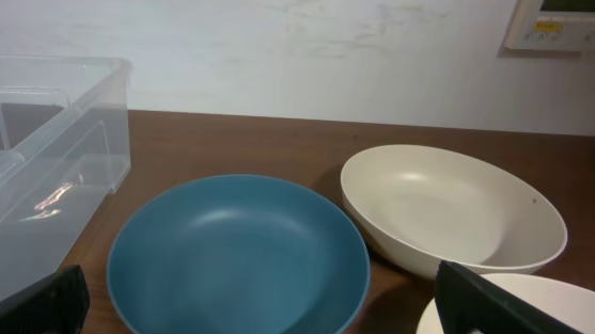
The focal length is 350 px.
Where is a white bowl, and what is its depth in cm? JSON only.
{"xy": [440, 207], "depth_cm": 40.4}
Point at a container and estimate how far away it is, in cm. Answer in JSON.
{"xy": [22, 156], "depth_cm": 23.1}
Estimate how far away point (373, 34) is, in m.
0.546
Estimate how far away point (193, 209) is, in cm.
35.5
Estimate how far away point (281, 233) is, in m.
0.353
